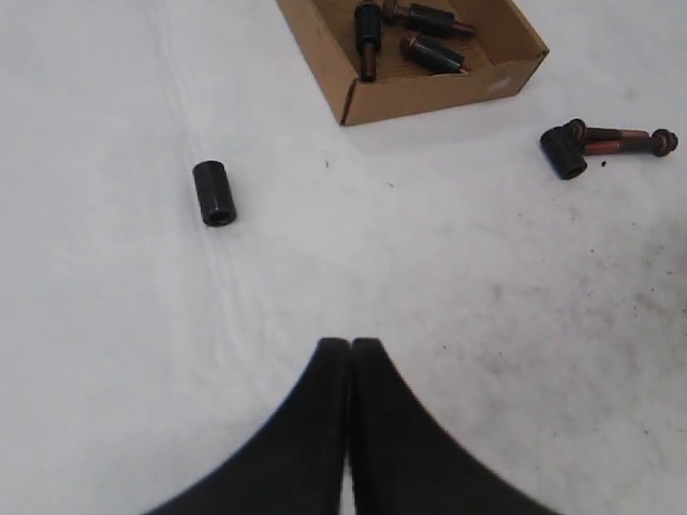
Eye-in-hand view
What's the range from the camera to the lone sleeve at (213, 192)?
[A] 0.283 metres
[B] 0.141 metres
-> A
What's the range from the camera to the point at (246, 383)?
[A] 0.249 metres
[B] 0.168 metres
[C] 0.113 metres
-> A
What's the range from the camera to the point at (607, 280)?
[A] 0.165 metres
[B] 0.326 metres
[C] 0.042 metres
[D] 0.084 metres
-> B
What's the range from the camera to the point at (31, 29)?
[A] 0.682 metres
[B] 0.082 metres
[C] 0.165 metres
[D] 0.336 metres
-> D
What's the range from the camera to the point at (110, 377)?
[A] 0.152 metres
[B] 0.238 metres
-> B
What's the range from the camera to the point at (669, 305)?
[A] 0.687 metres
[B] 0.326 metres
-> B
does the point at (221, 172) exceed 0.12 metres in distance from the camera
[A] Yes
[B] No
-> A
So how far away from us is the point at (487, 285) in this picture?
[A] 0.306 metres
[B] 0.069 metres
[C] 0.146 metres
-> A
